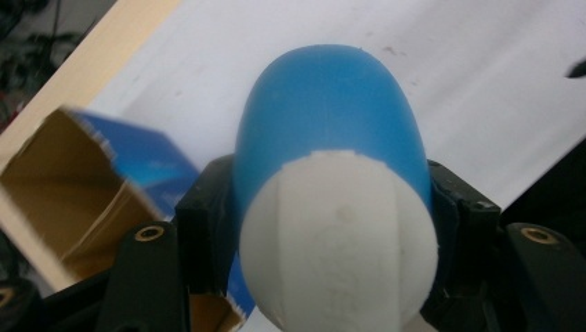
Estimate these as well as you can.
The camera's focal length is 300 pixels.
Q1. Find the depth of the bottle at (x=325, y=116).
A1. 75 millimetres

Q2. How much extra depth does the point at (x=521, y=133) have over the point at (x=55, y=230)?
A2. 82 millimetres

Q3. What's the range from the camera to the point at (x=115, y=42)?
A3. 445 millimetres

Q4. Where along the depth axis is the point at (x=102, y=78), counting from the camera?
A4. 446 millimetres

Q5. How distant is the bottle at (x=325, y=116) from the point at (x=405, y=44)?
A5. 364 millimetres

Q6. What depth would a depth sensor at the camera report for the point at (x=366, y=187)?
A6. 62 millimetres

